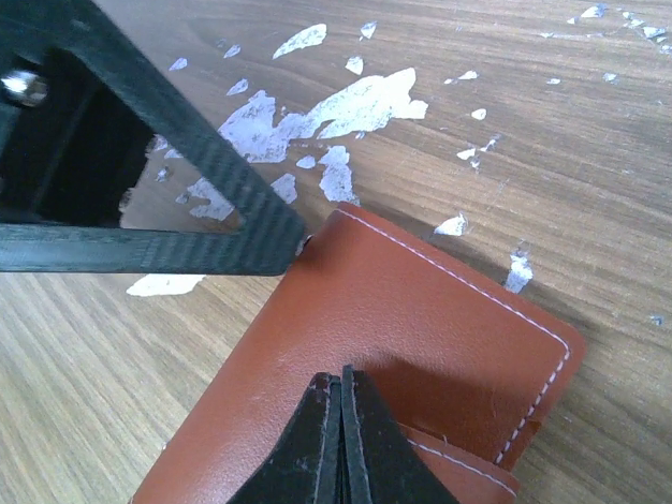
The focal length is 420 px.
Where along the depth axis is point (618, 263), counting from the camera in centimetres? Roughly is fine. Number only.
11

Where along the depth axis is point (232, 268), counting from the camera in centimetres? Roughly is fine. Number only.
10

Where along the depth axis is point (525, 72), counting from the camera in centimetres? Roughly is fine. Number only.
14

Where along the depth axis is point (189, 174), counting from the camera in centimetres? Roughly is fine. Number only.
18

